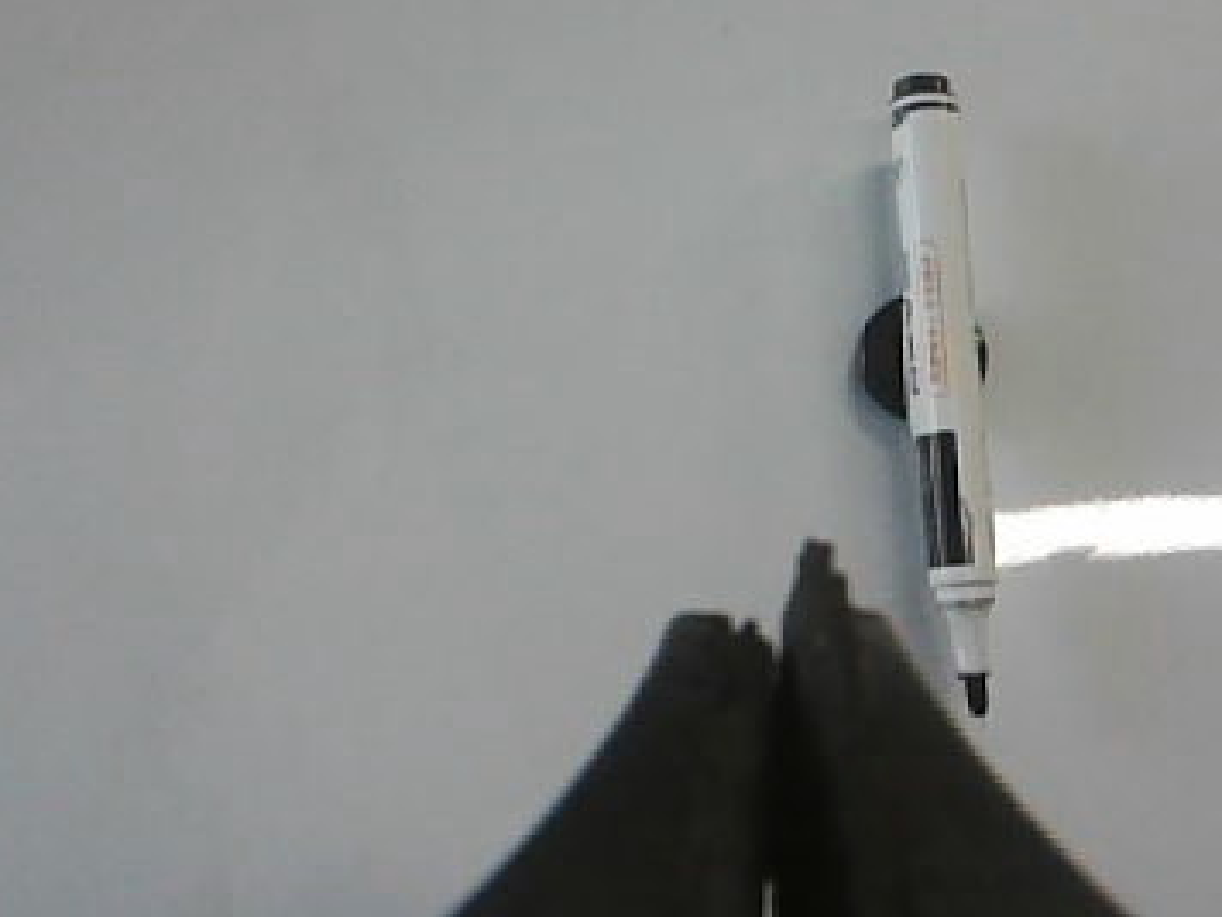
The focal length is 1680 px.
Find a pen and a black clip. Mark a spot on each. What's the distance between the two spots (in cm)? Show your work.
Pen: at (945, 376), depth: about 35.6 cm
Black clip: at (877, 362), depth: about 37.9 cm
Offset in the image plane: about 1.4 cm
Depth offset = 37.9 - 35.6 = 2.3 cm
Total distance = sqrt(offset in the image plane^2 + depth offset^2) = sqrt(1.4^2 + 2.3^2) = 2.7 cm
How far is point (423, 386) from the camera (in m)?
0.384
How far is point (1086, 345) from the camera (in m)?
0.383
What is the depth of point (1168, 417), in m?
0.379
